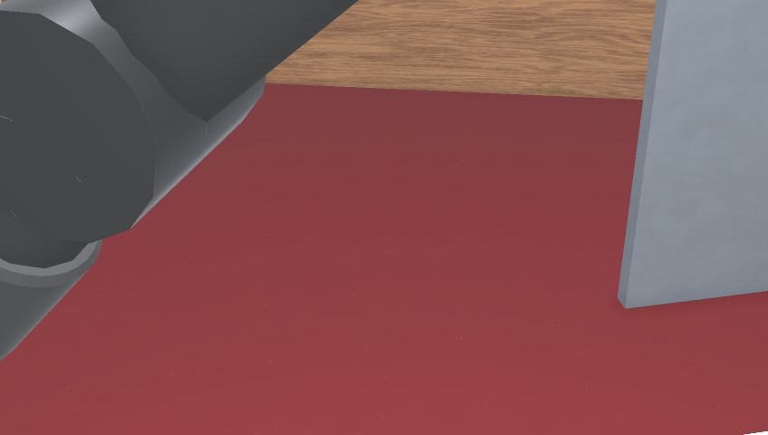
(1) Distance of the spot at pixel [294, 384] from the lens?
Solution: 177.4cm
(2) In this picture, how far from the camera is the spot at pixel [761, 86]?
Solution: 172.6cm
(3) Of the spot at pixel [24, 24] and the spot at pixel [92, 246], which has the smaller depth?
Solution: the spot at pixel [24, 24]
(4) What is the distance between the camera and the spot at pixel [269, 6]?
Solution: 23.1cm
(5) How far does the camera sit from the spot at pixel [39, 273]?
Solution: 31.5cm
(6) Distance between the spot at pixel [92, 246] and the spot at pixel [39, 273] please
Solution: 2.8cm
